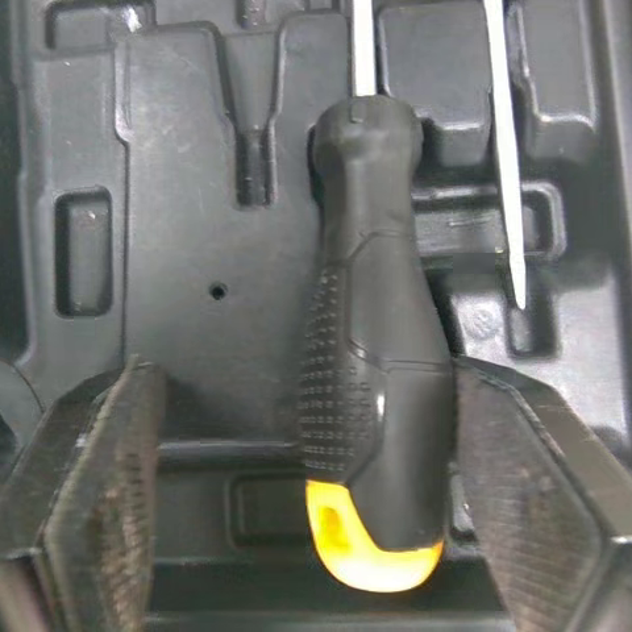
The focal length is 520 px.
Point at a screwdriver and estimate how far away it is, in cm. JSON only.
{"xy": [375, 394], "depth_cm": 8.5}
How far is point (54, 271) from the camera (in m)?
0.121
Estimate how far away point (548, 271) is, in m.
0.099
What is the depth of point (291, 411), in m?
0.101
